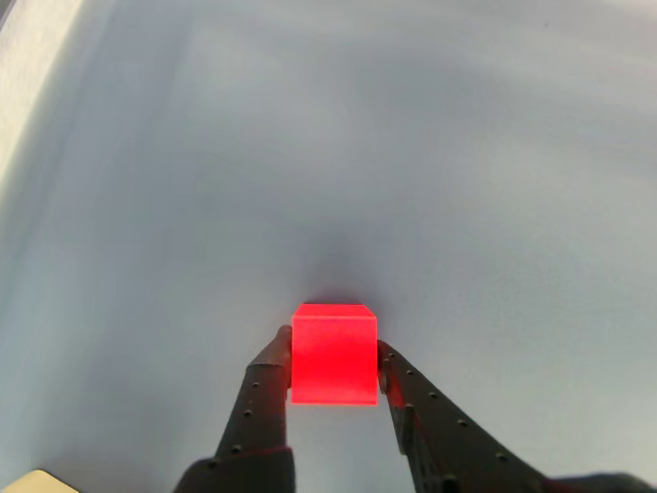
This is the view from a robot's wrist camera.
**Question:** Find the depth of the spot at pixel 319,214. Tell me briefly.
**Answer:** Somewhere near 14.9 cm.

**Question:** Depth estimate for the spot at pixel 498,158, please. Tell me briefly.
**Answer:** Its depth is about 14.9 cm.

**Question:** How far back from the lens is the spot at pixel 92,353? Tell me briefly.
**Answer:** 14.5 cm or so.

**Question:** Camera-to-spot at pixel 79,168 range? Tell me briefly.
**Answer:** Looks like 14.6 cm.

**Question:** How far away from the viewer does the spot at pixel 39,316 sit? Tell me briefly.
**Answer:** I'd estimate 14.4 cm.

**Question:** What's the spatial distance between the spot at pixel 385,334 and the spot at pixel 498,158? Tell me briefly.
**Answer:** Roughly 12.4 cm.

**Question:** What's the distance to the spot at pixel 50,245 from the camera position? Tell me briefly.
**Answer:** Maybe 14.4 cm.

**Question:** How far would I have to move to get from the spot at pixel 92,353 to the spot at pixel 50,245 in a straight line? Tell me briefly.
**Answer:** Just about 6.7 cm.

